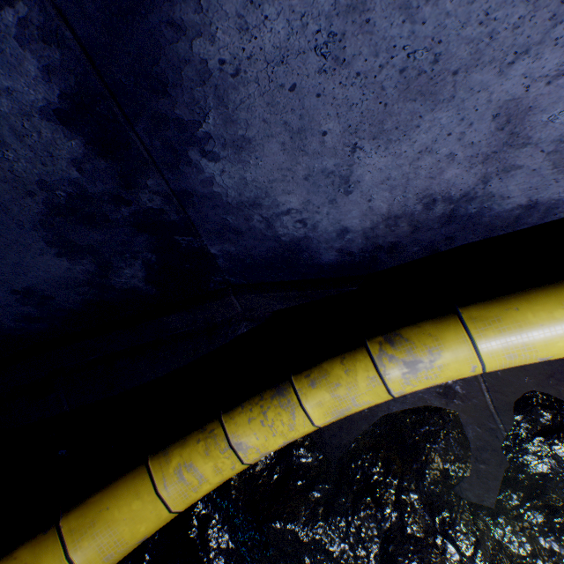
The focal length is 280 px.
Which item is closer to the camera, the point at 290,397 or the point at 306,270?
the point at 290,397

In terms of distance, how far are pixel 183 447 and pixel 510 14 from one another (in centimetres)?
222

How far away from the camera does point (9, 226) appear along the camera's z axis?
1.35m

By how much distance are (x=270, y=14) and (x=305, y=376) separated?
5.06ft

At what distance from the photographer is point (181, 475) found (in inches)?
59.7

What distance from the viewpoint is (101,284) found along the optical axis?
1.78 m

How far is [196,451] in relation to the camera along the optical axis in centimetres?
156

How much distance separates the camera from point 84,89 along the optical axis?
1.00m

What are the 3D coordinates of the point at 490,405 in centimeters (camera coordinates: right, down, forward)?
(132, 78, 179)

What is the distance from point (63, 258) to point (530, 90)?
2216mm

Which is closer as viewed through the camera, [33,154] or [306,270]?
[33,154]

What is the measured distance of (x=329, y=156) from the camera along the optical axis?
47.5 inches

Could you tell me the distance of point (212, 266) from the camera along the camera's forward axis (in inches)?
74.2

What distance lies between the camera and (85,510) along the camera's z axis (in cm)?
142

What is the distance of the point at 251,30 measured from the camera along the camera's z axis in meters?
0.86

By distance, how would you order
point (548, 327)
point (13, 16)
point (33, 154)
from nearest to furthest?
point (13, 16) → point (33, 154) → point (548, 327)

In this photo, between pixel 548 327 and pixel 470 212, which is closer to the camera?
pixel 548 327

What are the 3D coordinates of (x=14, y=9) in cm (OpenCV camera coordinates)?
(-78, -79, 82)

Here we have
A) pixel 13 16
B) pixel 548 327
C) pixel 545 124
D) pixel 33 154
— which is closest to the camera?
pixel 13 16

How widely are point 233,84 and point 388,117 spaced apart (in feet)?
1.91

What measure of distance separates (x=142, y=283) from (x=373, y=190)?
152 centimetres

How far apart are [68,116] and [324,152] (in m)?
0.99

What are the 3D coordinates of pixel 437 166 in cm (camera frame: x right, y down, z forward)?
(67, -50, 122)
